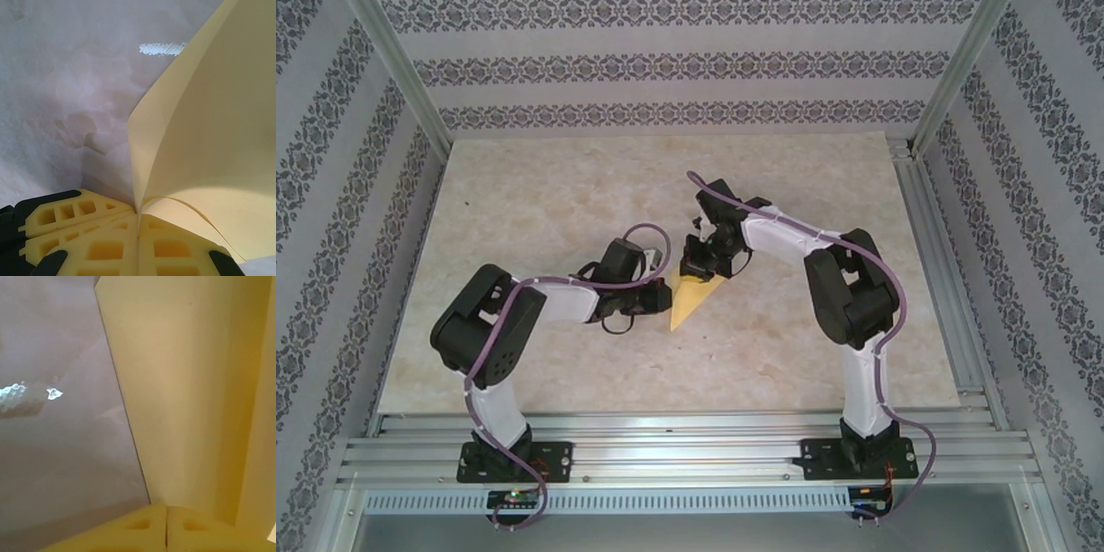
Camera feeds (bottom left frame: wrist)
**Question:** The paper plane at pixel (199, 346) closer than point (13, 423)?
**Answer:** nope

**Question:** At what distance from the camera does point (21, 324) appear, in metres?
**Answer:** 0.079 metres

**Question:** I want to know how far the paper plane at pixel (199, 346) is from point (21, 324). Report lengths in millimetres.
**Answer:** 47 millimetres

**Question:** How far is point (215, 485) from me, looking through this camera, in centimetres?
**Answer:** 10.6 centimetres

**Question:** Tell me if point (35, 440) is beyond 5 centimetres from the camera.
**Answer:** yep

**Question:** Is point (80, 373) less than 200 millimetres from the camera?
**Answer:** yep

